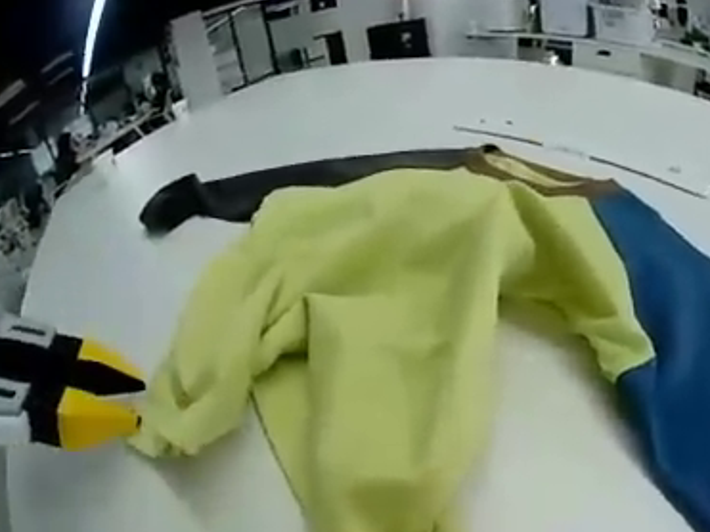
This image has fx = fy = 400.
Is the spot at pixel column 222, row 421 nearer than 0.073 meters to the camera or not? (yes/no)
No
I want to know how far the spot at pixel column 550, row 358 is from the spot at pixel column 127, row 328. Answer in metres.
Roughly 0.305 meters
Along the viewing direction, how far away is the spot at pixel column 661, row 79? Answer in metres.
Roughly 1.813 meters
